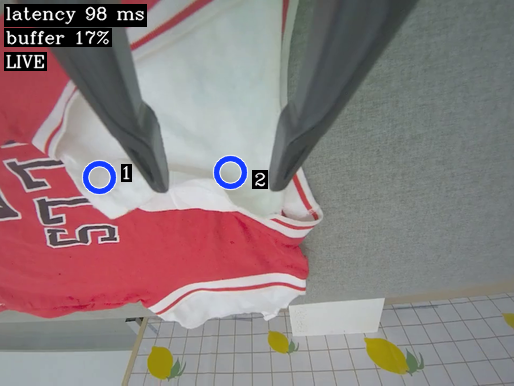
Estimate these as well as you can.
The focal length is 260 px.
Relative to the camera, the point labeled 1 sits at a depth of 14.7 centimeters.
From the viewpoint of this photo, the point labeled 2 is 16.6 centimeters away.
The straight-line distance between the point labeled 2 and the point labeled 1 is 8.0 centimeters.
